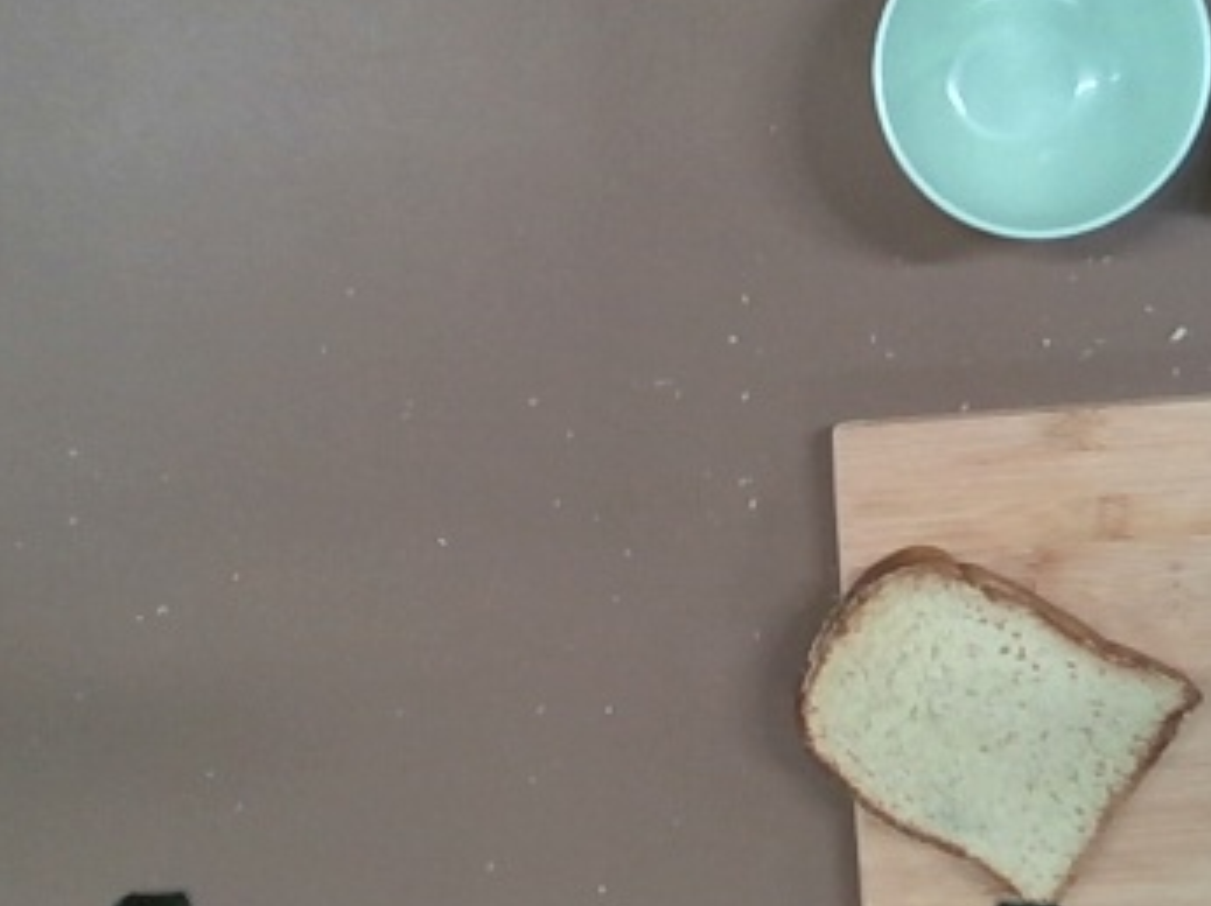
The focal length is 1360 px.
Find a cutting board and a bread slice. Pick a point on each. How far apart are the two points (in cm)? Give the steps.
Cutting board: at (1195, 526), depth: about 54.4 cm
Bread slice: at (971, 708), depth: about 54.3 cm
Gap in the image plane: about 11.6 cm
Depth gap = 54.4 - 54.3 = 0.1 cm
Total distance = sqrt(gap in the image plane^2 + depth gap^2) = sqrt(11.6^2 + 0.1^2) = 11.6 cm
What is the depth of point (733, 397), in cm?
55.7
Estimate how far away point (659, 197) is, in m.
0.545
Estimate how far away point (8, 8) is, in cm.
54.2
